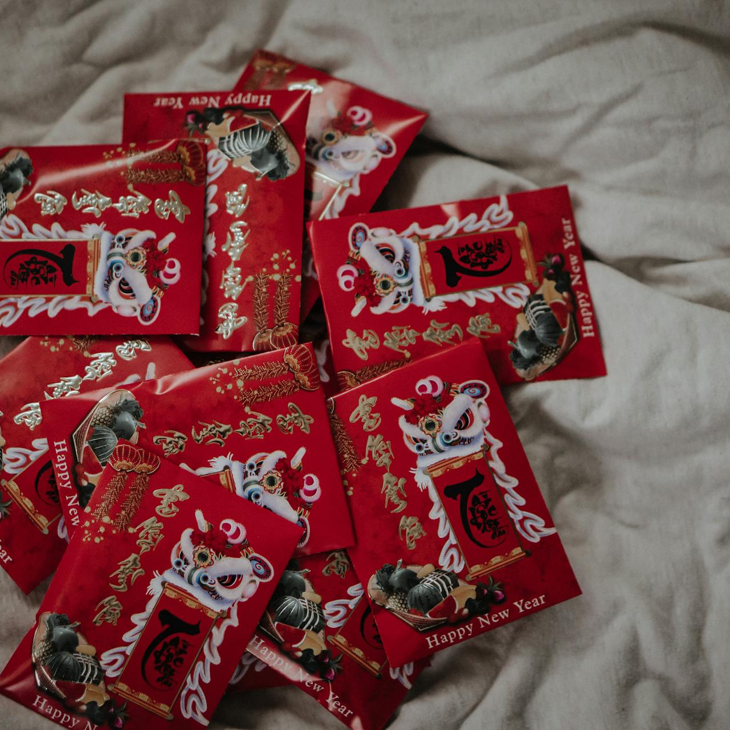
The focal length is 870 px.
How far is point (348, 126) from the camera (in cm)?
39.1
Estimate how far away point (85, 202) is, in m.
0.37
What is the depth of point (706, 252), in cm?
36.4
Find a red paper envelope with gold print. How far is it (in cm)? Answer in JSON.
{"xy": [445, 506], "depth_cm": 35.1}
